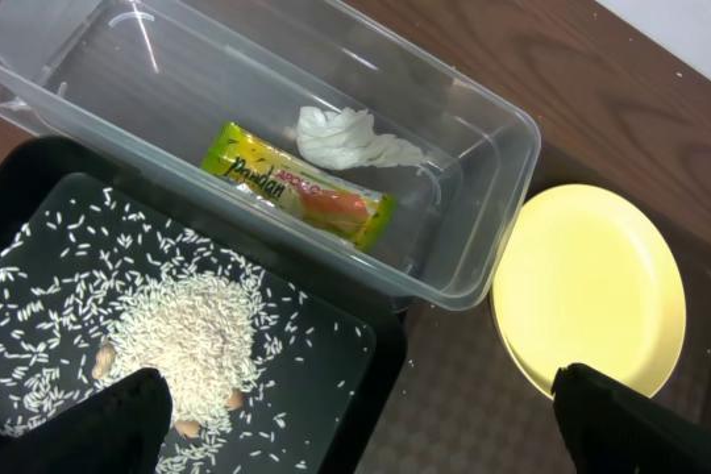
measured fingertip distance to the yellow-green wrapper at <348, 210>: 22.1 centimetres
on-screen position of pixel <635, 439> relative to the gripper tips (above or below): below
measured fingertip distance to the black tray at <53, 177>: 28.5 centimetres
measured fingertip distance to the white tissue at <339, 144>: 23.1 centimetres
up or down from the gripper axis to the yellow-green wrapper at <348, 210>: down
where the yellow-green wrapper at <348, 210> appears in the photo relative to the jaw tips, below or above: above
